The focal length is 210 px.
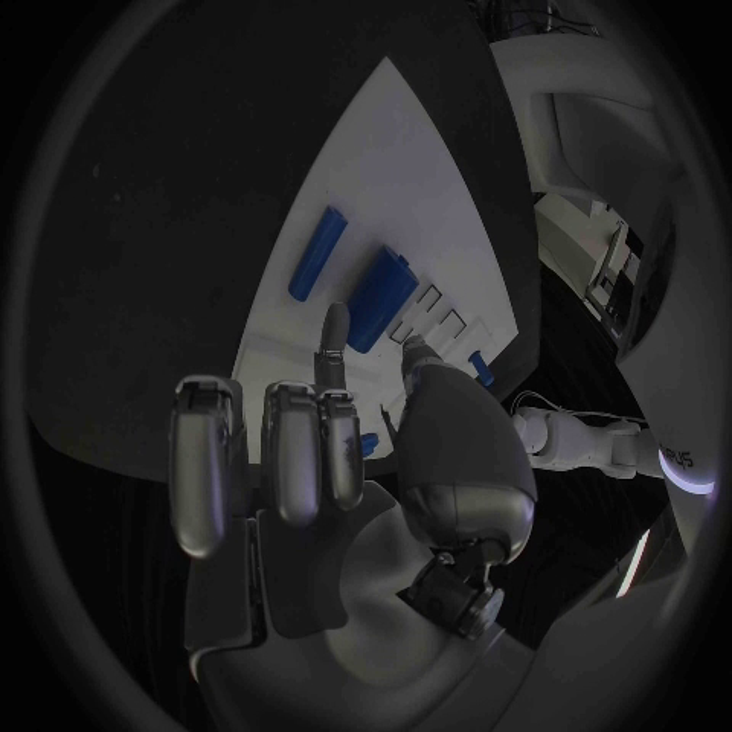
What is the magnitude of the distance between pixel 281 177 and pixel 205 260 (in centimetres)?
6.3

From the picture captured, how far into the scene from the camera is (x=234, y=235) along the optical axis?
10.0 centimetres

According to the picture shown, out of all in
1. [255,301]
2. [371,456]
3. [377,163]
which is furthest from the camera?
[371,456]

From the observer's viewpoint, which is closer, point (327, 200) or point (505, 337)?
point (327, 200)

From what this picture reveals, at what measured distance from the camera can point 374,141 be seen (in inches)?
3.65

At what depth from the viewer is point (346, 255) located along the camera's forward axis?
13.6 cm

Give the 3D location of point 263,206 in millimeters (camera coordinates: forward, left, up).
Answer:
(97, 57, 74)

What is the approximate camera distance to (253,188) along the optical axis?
89 millimetres

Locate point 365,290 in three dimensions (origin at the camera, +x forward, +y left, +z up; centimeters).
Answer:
(13.5, -0.3, 4.1)

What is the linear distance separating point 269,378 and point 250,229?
0.332ft

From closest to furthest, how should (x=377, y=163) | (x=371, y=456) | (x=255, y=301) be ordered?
(x=377, y=163)
(x=255, y=301)
(x=371, y=456)

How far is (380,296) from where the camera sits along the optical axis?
131 millimetres

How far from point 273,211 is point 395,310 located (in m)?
0.094

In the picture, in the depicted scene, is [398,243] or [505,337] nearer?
[398,243]

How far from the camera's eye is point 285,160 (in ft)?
0.284

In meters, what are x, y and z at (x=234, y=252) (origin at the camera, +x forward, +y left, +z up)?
(0.106, 0.079, 0.057)

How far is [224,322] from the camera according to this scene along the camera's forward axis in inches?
5.21

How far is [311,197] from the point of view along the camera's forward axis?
0.103 meters

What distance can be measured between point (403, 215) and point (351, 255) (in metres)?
0.044

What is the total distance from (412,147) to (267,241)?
0.342 ft

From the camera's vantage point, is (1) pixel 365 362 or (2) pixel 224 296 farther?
(1) pixel 365 362

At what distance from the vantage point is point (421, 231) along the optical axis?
141 mm
